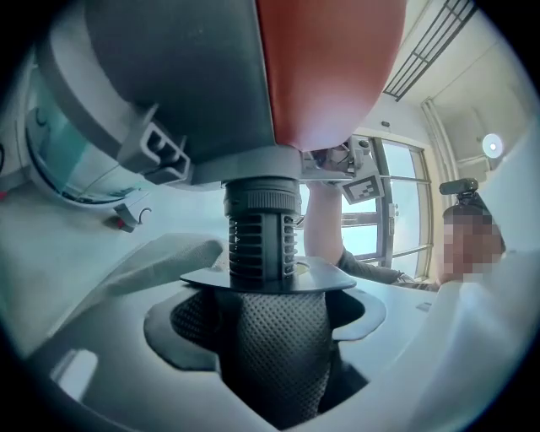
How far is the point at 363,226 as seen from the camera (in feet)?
7.093

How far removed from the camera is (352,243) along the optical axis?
7.110 ft

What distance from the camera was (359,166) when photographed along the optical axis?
0.161m

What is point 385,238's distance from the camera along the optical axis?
6.904ft

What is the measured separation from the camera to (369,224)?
7.062 ft

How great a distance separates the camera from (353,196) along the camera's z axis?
0.195 meters

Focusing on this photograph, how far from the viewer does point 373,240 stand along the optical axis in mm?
2133

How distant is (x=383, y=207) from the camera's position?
6.999 ft
